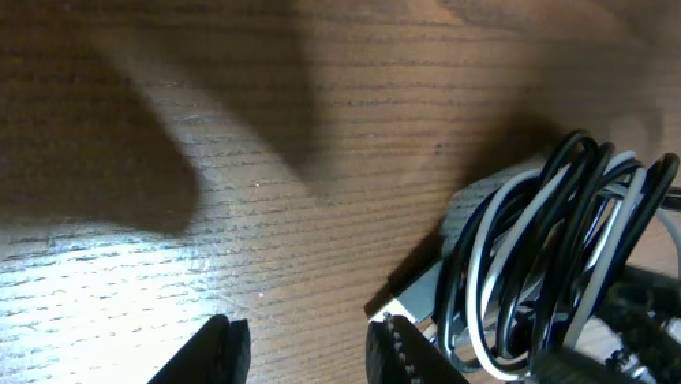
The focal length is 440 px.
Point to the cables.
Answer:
[553,238]

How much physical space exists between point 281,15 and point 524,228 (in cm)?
9.9

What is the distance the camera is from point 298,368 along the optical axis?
0.149m

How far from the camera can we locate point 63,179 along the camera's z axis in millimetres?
86

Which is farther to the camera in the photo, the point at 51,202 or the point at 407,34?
the point at 407,34

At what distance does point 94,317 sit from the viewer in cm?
10.2

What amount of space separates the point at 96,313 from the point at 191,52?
0.065 meters

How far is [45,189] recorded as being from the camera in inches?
3.33

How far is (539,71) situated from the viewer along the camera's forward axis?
149mm

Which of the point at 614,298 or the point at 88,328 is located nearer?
the point at 88,328

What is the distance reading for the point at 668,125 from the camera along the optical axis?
0.700 ft

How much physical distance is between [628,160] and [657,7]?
2.48 inches

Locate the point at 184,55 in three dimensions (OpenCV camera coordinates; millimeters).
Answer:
(-32, -28, 88)

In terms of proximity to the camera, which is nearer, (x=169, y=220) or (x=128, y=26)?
(x=128, y=26)

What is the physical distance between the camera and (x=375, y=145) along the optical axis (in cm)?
12.5

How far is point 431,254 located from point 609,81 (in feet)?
0.311

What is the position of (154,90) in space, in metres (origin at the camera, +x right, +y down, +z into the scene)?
(-0.038, -0.021, 0.088)

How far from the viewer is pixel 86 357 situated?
105 mm
